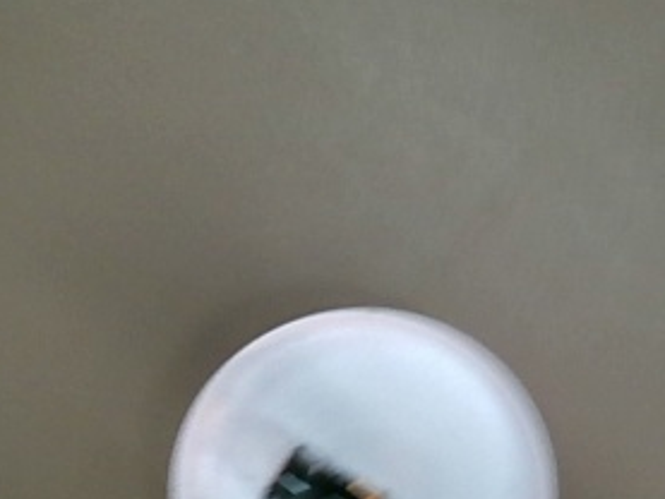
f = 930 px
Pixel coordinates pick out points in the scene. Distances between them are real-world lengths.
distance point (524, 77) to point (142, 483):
28 cm
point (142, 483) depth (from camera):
47 cm
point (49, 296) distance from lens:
47 cm
